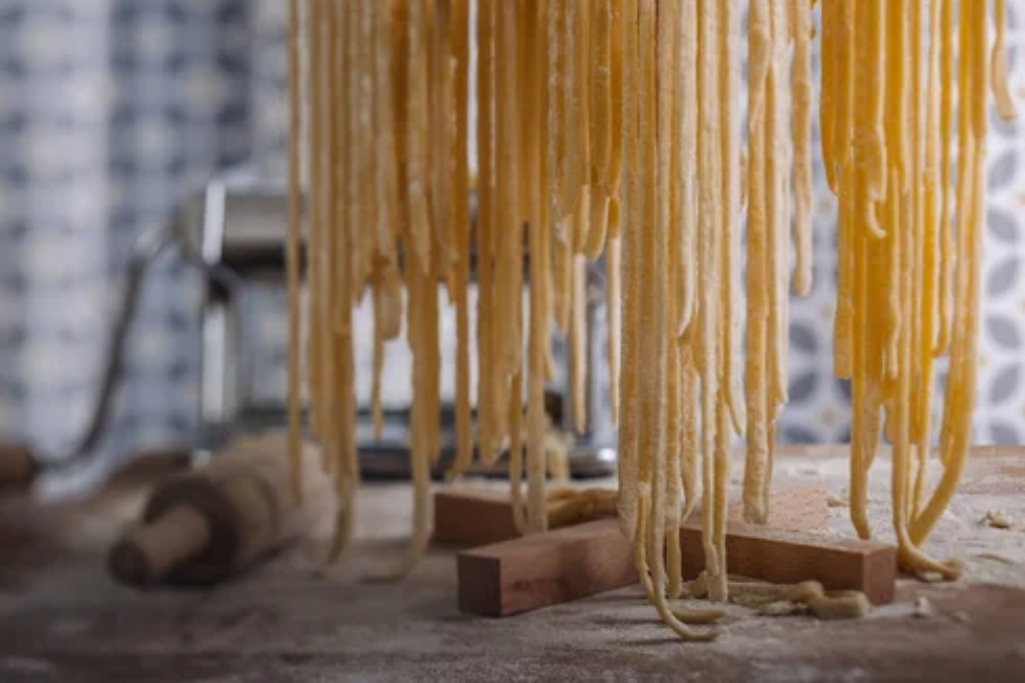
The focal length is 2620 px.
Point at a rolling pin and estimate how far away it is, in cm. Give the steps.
Pixel: (221, 518)
Edge pixels: (110, 570), (319, 468)
Size in pixels = sqrt((319 - 110)**2 + (570 - 468)**2) = 233 px
Actual size ~ 11.8 cm
Distance from the camera = focal length * actual size / size in pixels = 2620 * 11.8 / 233 = 132.7 cm
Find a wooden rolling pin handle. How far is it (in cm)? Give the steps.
Pixel: (160, 545)
Edge pixels: (112, 573), (206, 518)
Size in pixels = sqrt((206 - 112)**2 + (573 - 518)**2) = 109 px
Actual size ~ 5.3 cm
Distance from the camera = focal length * actual size / size in pixels = 2620 * 5.3 / 109 = 127.4 cm
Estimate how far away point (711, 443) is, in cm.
121.0
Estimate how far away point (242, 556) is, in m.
1.32
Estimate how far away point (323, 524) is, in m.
1.41
